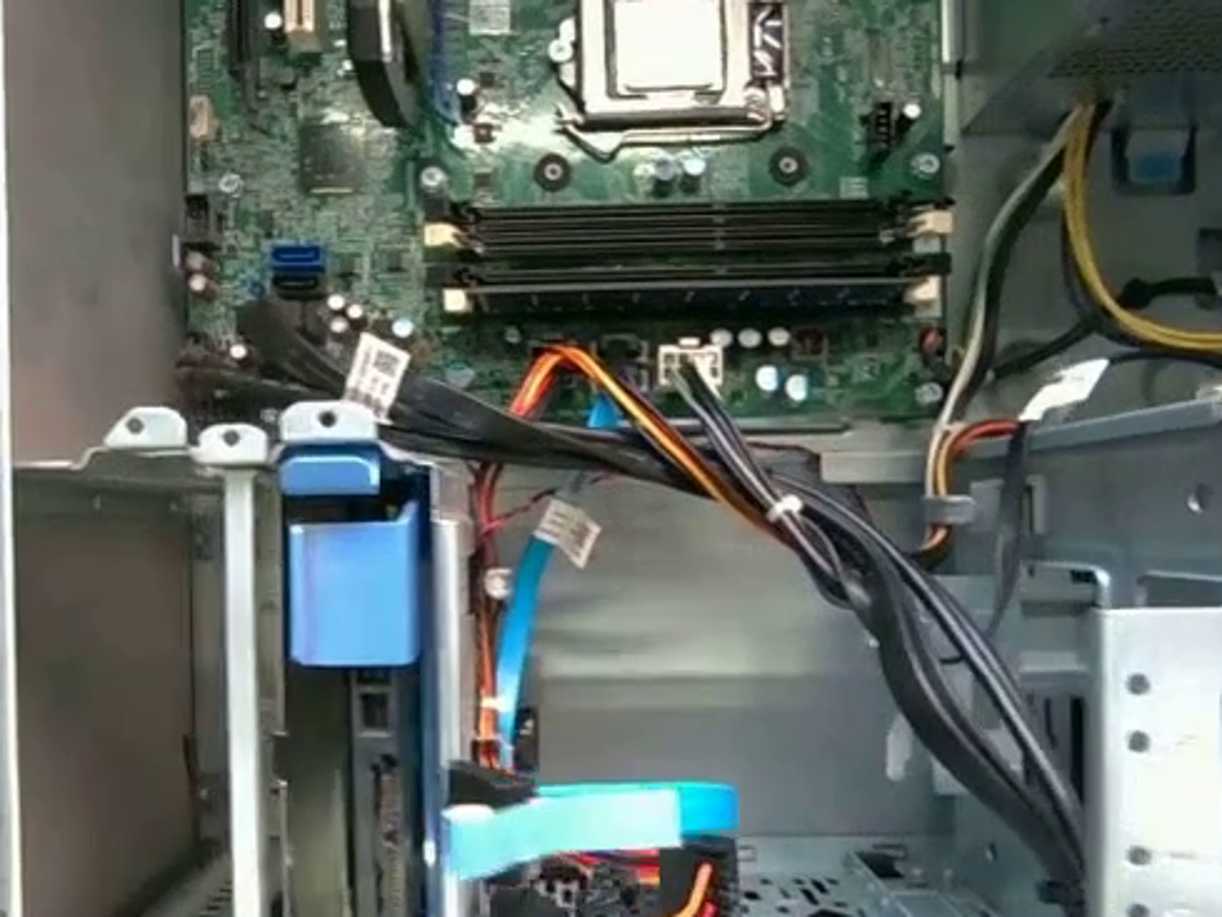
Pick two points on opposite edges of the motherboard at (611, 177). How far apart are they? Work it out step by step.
Real size ≈ 24.5 cm
Edge pixels: (188, 177), (948, 177)
Apparent size = 948 − 188 = 760 px
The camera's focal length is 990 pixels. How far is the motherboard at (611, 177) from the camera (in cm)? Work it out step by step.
Depth = focal length × real size / apparent size = 990 × 24.5 / 760 = 31.9 cm
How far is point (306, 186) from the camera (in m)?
0.321
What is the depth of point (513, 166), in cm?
31.9
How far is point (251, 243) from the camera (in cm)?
32.3
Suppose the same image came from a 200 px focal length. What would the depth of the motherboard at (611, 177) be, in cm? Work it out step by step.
Depth = focal length × real size / apparent size = 200 × 24.5 / 760 = 6.4 cm
